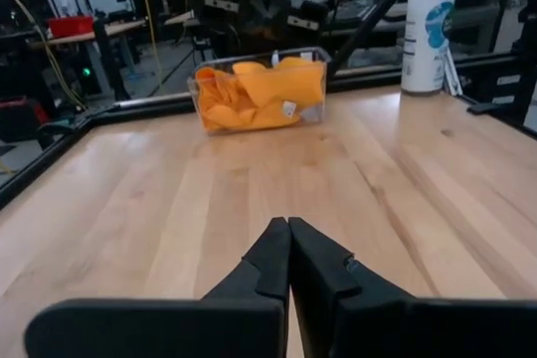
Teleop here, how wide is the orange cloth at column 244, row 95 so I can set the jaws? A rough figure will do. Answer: 11 centimeters
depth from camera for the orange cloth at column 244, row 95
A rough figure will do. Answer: 54 centimeters
